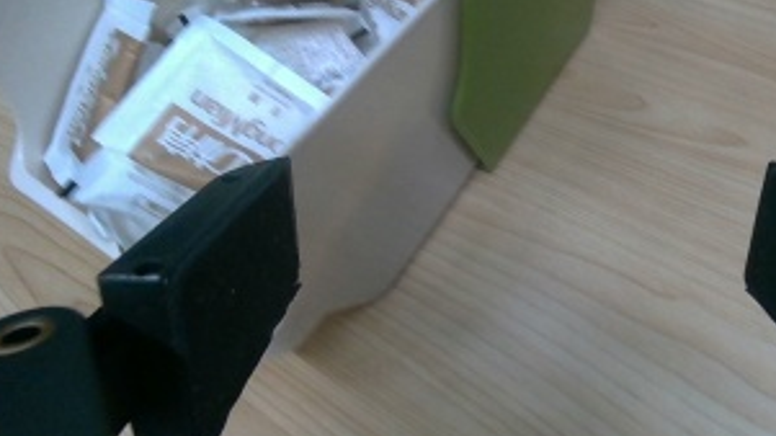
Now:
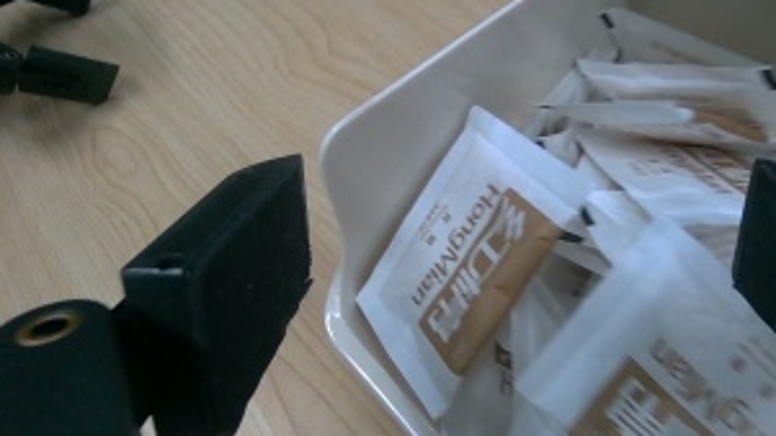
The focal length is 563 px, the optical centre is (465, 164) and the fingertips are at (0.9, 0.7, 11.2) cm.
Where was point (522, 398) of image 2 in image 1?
[99, 145]
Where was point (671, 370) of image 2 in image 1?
[207, 109]
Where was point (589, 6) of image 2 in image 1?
out of view
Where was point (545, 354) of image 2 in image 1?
[115, 114]
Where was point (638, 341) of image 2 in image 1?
[180, 93]
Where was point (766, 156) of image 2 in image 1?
out of view
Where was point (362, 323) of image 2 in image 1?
[45, 172]
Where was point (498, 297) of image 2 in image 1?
[106, 102]
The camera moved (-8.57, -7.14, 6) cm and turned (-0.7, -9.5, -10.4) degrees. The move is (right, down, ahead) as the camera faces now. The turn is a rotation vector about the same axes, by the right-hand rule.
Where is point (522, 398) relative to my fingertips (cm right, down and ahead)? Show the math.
Match in image 1: (99, 145)
Lens distortion: small
With the camera's turn undone = (99, 145) rotated by (0.7, 9.5, 10.4) degrees = (228, 88)
Shift in y = 88 - 398 = -310 px
Pixels from centre = 88 - 164 = -76 px
Depth = (focal length × move down - pixels from centre × move ahead) / shift = (563 × (-7.14) - (-76) × 6) / (-310) = (-4019.82 - (-456)) / (-310) = -3563.82 / (-310) = 11.5 cm
Right of the camera = (x - centre x) × depth / focal length = (522 - 465) × 11.5 / 563 = 1.2 cm
Down from the camera = (y - centre y) × depth / focal length = (398 - 164) × 11.5 / 563 = 4.8 cm
From the fingertips = (right, down, depth) - fingertips = (1.2, 4.8, 11.5) - (0.9, 0.7, 11.2) = (0.3, 4.1, 0.3) cm
Is that point where the fingertips would close? no
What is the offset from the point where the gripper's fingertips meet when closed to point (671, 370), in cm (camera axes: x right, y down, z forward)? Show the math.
Match in image 1: (207, 109)
Lens distortion: small
With the camera's turn undone = (207, 109) rotated by (0.7, 9.5, 10.4) degrees = (326, 70)
Shift in x = 326 - 671 = -345 px
Pixels from centre = 326 - 465 = -139 px
Depth = (focal length × move right - pixels from centre × move ahead) / shift = (563 × (-8.57) - (-139) × 6) / (-345) = (-4824.91 - (-834)) / (-345) = -3990.91 / (-345) = 11.6 cm
Right of the camera = (x - centre x) × depth / focal length = (671 - 465) × 11.6 / 563 = 4.2 cm
Down from the camera = (y - centre y) × depth / focal length = (370 - 164) × 11.6 / 563 = 4.2 cm
From the fingertips = (right, down, depth) - fingertips = (4.2, 4.2, 11.6) - (0.9, 0.7, 11.2) = (3.3, 3.5, 0.4) cm
Is that point where the fingertips would close? no
